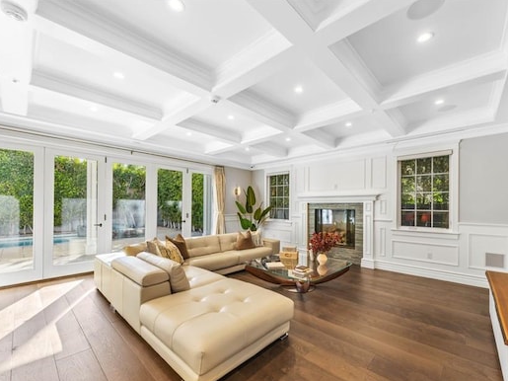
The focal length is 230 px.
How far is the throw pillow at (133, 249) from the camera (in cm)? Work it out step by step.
Edges: (124, 251), (146, 247)
Actual span ≈ 31.3 cm
Apparent span = √((146 - 124)² + (251 - 247)²) = 22 px
Depth = focal length × actual span / apparent span = 230 × 31.3 / 22 = 327.2 cm
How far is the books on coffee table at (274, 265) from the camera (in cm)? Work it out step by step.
Edges: (265, 265), (284, 265)
Actual span ≈ 27.5 cm
Apparent span = 284 - 265 = 19 px
Depth = focal length × actual span / apparent span = 230 × 27.5 / 19 = 332.9 cm
